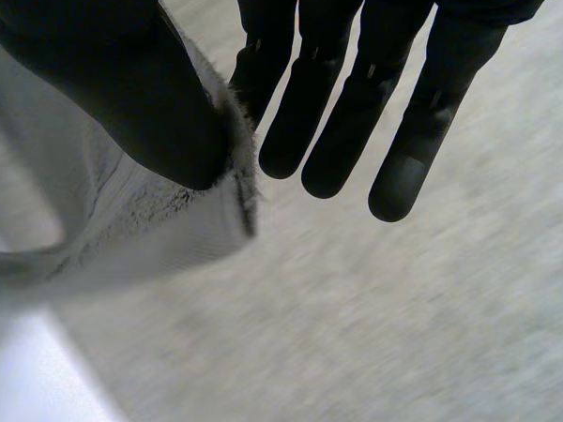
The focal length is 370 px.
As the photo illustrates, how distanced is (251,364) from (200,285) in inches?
5.34

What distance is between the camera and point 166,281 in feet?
1.767

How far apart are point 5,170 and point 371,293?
56.9 centimetres

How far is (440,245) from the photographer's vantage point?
1.764 feet

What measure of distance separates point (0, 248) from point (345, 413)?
0.559 metres

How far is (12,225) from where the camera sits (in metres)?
0.537

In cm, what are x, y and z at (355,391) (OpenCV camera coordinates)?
(10.7, 26.2, 53.5)

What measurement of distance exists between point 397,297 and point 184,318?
0.310 metres

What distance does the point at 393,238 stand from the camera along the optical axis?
53.7cm

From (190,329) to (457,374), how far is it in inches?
15.49

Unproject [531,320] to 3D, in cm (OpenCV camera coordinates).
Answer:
(36.3, 15.9, 53.9)

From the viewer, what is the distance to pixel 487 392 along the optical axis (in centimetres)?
53.7

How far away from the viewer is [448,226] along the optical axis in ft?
1.764

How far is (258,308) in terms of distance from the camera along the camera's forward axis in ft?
1.758

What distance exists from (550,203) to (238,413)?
0.545 m

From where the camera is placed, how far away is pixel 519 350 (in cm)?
53.8

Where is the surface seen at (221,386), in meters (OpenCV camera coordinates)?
(-0.086, 0.255, 0.533)

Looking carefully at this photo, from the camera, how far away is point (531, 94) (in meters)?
0.536
